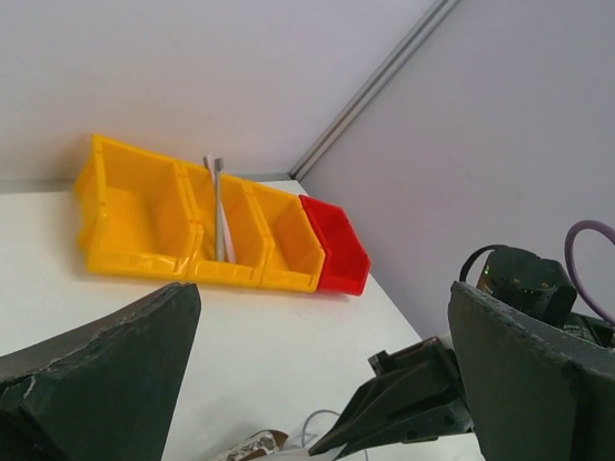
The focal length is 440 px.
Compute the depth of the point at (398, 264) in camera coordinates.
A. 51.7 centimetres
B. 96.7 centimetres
B
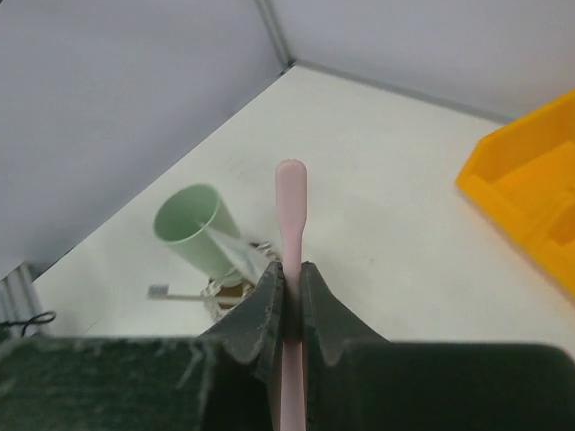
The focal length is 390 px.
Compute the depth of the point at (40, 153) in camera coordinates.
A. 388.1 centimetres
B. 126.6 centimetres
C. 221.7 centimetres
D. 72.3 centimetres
D
